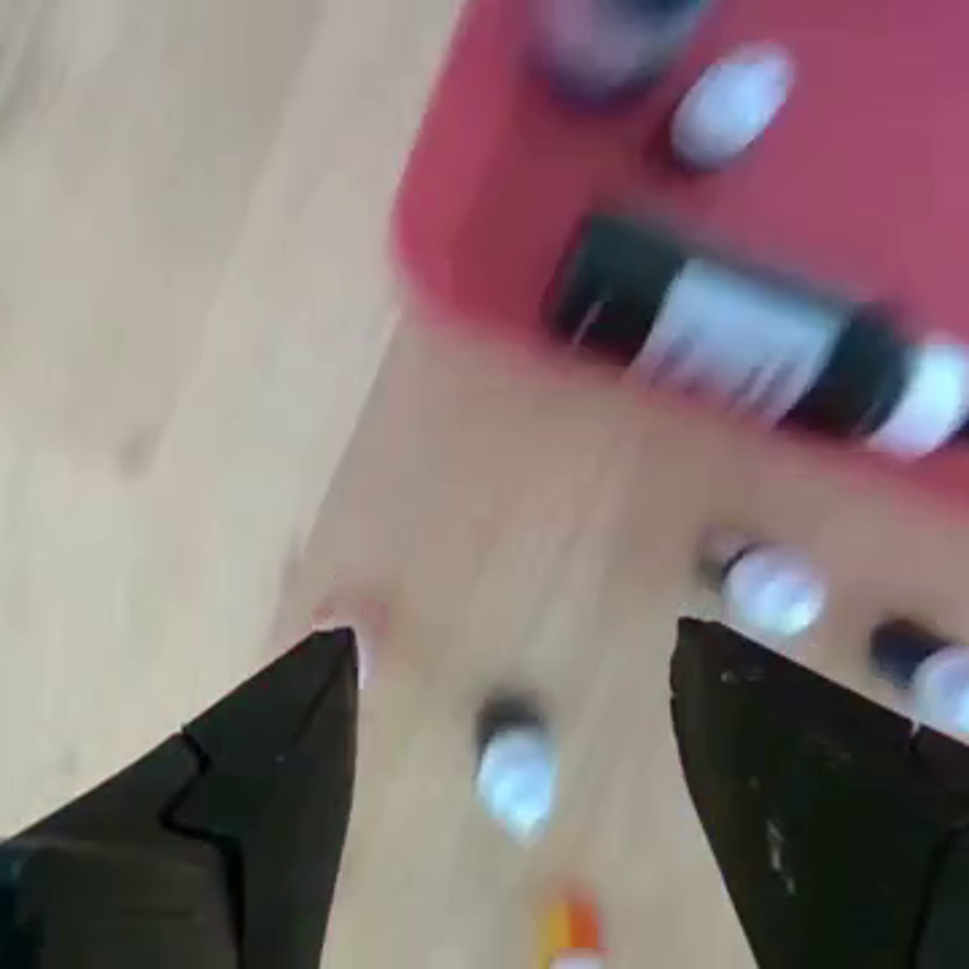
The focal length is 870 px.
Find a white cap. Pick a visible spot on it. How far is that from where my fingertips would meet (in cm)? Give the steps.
Where the fingertips would meet: at (508, 645), depth ≈ 11.0 cm
White cap: at (733, 103), depth ≈ 19.6 cm
Ahead = object depth - fingertip depth = 19.6 - 11.0 = 8.6 cm
Right of the fingertips ≈ 5.9 cm
Down from the fingertips ≈ -10.7 cm
Distance = sqrt(ahead^2 + right^2 + down^2) = sqrt(8.6^2 + 5.9^2 + (-10.7)^2) = 14.9 cm
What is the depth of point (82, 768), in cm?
24.8
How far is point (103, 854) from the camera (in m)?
0.042
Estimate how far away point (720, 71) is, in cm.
19.7
